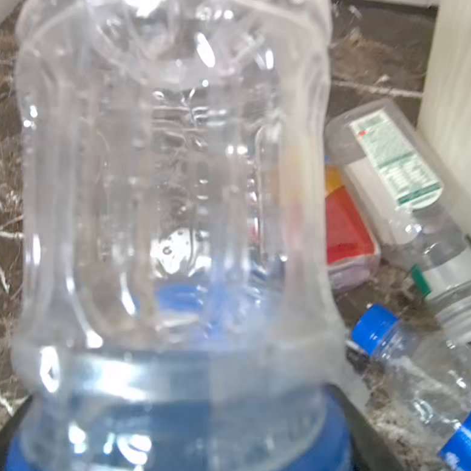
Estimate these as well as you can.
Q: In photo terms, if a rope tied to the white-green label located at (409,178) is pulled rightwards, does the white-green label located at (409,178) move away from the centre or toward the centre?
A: Away from the centre.
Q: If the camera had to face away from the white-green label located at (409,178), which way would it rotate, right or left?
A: Left.
